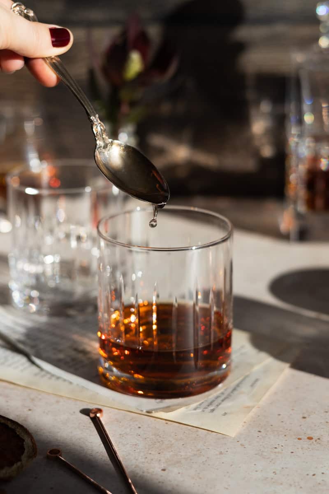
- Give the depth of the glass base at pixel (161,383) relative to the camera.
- Approx. 21.8 inches.
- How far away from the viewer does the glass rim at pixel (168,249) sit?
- Approx. 21.2 inches.
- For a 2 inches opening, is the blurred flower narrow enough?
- No.
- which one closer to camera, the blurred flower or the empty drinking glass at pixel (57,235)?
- The empty drinking glass.
